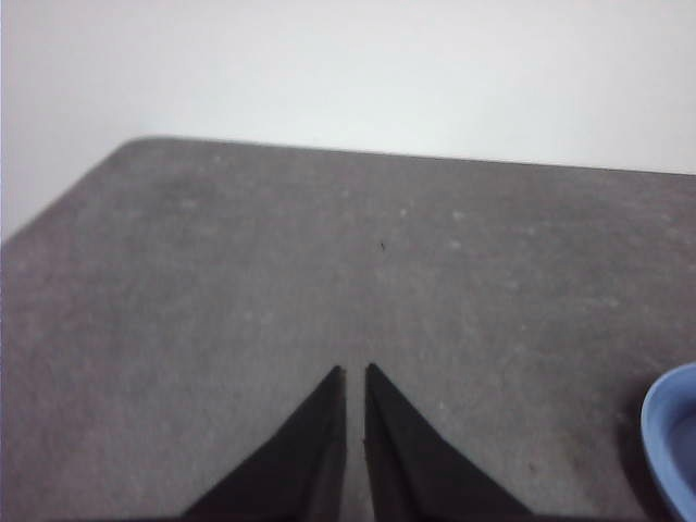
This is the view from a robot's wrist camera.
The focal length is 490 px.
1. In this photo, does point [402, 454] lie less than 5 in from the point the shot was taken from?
Yes
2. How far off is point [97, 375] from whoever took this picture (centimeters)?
32.0 cm or so.
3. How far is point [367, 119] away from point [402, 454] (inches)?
The distance is about 26.4 in.
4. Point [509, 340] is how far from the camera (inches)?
It's roughly 15.2 in from the lens.
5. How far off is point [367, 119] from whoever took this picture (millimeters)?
Somewhere near 709 mm.
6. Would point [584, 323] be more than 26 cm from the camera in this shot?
Yes
